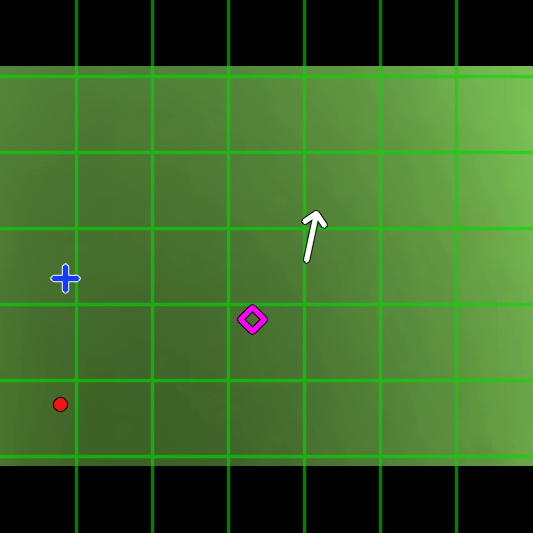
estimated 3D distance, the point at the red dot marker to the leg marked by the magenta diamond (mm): 15
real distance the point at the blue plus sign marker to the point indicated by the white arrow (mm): 17
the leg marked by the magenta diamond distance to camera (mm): 56
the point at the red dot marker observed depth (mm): 58
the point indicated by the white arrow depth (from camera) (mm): 54
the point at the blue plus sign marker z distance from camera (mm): 56
